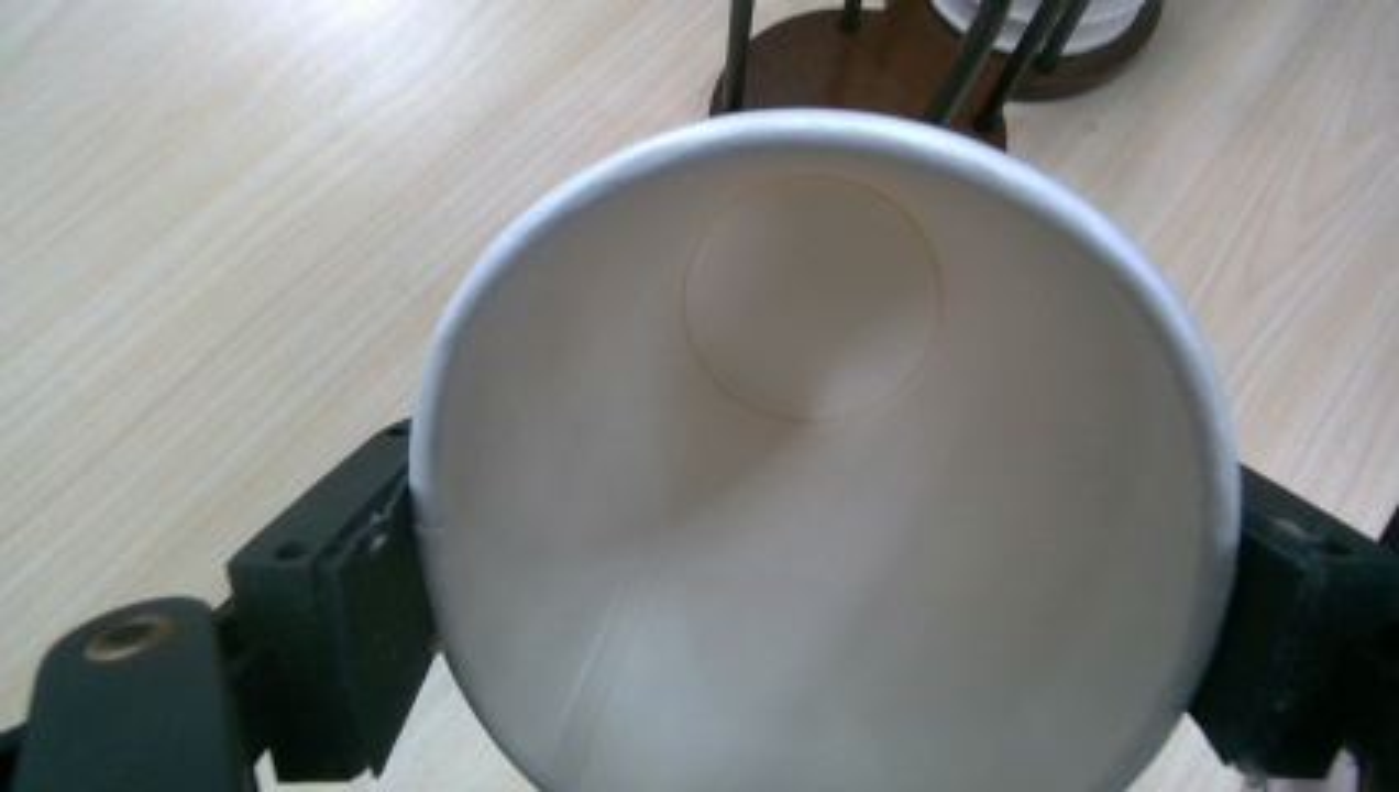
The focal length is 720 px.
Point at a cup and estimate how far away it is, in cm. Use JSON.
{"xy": [826, 496], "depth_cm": 12.7}
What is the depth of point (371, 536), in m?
0.068
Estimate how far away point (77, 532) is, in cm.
22.4
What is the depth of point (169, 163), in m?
0.262
